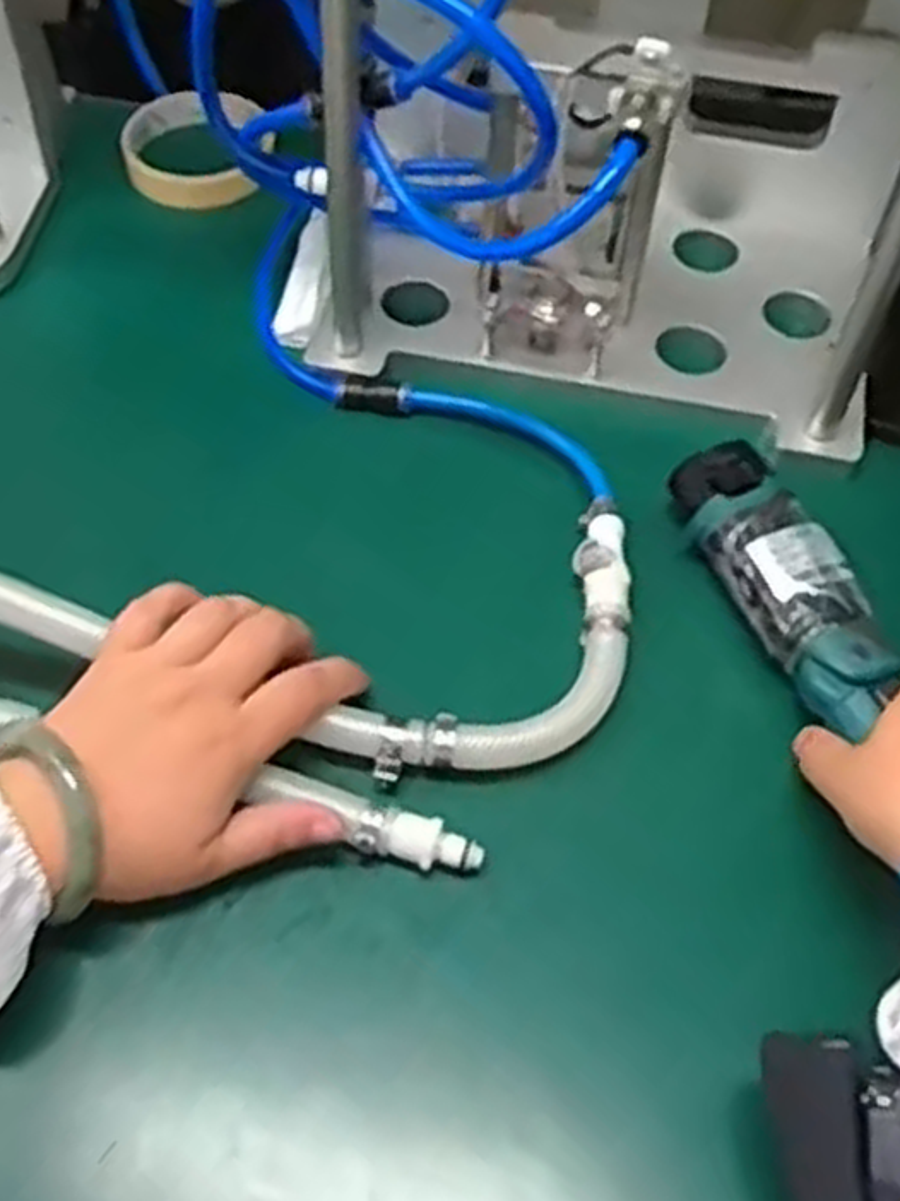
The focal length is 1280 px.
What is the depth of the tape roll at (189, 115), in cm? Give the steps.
Edge pixels: (131, 113), (260, 112)
Physical span ~ 7.4 cm
Apparent span = sqrt((260 - 131)**2 + (113 - 112)**2) = 129 px
Distance = focal length * physical span / apparent span = 1280 * 7.4 / 129 = 73.4 cm
